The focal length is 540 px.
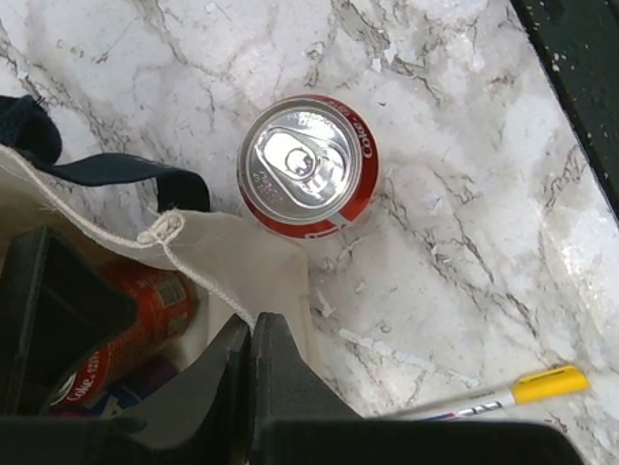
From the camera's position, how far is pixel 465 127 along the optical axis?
330 millimetres

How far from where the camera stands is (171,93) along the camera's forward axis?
36.2cm

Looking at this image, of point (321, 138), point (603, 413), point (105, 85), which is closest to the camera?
point (321, 138)

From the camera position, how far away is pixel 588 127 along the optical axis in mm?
319

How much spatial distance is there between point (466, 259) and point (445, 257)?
0.042 feet

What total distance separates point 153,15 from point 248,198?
7.87 inches

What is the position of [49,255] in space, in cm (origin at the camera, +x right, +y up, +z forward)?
(-10.1, -0.9, 20.2)

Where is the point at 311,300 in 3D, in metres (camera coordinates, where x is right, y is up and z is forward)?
(0.001, -0.044, 0.345)

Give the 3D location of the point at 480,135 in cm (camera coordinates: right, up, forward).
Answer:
(10.2, 5.8, 32.9)

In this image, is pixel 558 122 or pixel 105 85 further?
pixel 105 85

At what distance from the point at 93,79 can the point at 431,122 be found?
23.2cm

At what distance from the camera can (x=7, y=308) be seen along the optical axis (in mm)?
183

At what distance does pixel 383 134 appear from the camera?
338 millimetres

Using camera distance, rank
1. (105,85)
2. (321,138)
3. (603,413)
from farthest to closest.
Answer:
(105,85)
(603,413)
(321,138)

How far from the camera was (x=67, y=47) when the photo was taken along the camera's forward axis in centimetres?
37.5

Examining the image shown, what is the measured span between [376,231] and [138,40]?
0.208 meters

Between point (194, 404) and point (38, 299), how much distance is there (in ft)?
0.473

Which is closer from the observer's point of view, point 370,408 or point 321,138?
point 321,138

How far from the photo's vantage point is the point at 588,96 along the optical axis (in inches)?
12.57

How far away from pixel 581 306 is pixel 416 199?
0.115 m

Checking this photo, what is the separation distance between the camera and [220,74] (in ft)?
1.168

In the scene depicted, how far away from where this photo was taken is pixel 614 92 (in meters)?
0.317

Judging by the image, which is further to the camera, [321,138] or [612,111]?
[612,111]
